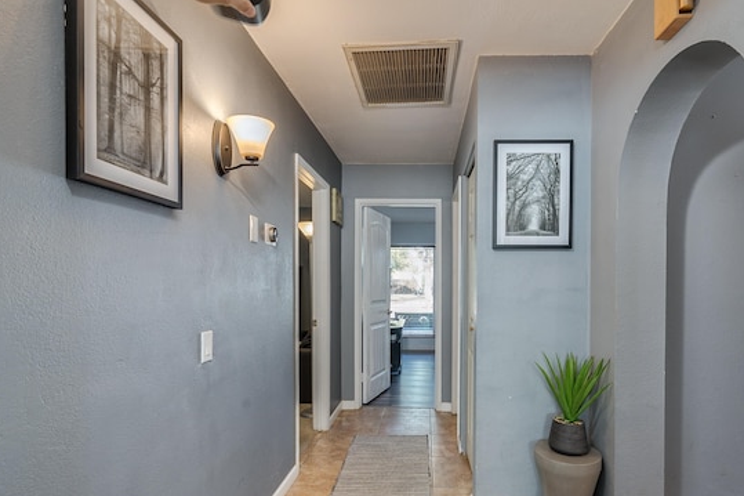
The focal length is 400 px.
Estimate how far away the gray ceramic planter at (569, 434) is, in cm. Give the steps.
Opposite edges: (547, 441), (589, 441)
True size: about 19.5 cm
Size in pixels = 589 - 547 = 42 px
Depth = focal length * true size / size in pixels = 400 * 19.5 / 42 = 185.7 cm
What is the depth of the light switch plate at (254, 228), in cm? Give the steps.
Opposite edges: (253, 215), (253, 242)
True size: about 13.4 cm
Size in pixels = 242 - 215 = 27 px
Depth = focal length * true size / size in pixels = 400 * 13.4 / 27 = 198.5 cm
